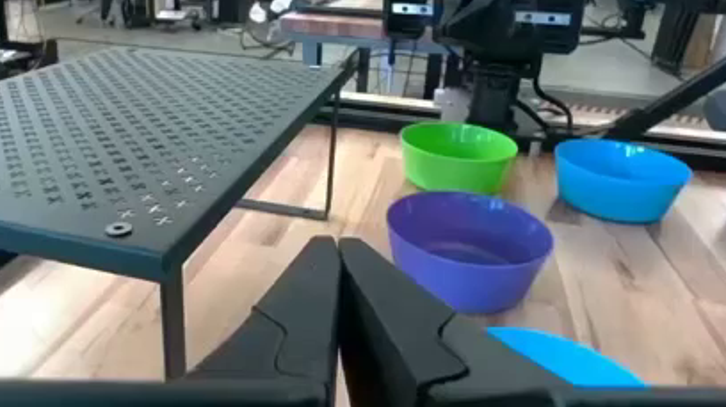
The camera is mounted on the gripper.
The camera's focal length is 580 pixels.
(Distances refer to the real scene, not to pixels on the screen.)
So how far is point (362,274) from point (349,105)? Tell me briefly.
0.739 m or so.

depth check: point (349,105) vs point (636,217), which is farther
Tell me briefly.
I'd go with point (349,105).

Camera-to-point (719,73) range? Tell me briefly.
It's roughly 0.684 m from the lens.

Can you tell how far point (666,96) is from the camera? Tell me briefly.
It's roughly 0.708 m from the lens.

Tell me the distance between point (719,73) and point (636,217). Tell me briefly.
Somewhere around 0.239 m.

